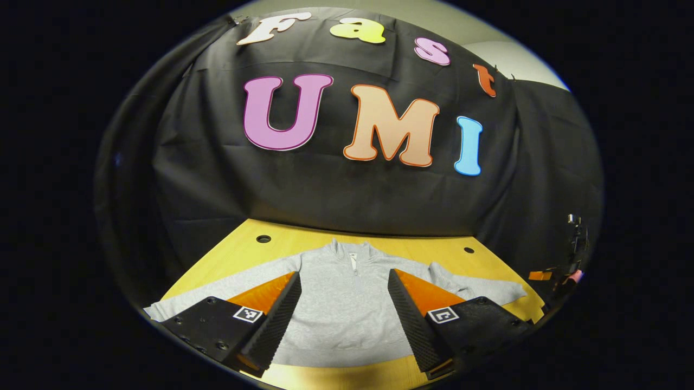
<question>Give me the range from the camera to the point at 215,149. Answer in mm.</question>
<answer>around 481 mm</answer>
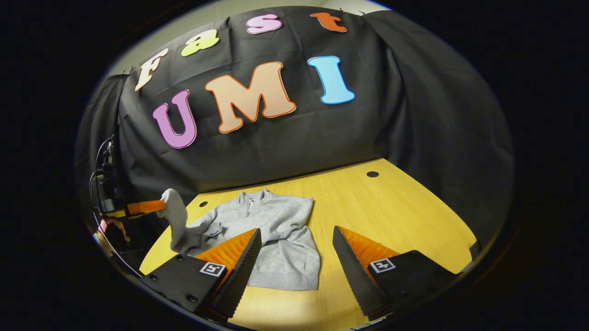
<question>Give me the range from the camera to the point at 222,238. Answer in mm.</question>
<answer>around 364 mm</answer>
